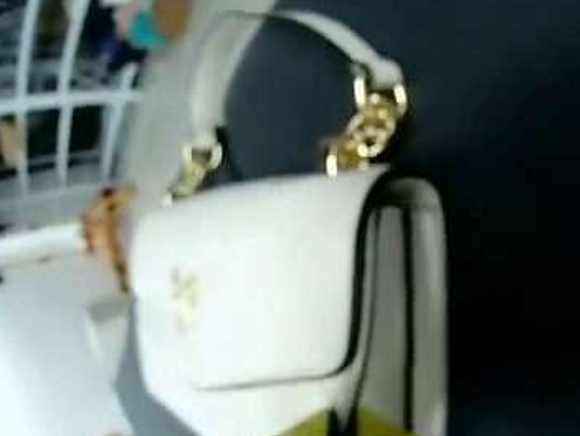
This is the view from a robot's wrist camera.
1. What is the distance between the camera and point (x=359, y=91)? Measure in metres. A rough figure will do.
Looks like 0.14 meters.
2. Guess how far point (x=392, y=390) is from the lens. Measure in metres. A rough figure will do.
Estimated at 0.11 meters.
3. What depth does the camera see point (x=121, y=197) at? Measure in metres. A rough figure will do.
About 3.01 meters.
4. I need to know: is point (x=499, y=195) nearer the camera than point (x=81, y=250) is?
Yes
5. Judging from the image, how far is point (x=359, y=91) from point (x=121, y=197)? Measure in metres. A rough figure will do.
roughly 3.29 meters
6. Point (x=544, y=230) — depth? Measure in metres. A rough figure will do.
I'd say 0.09 meters.
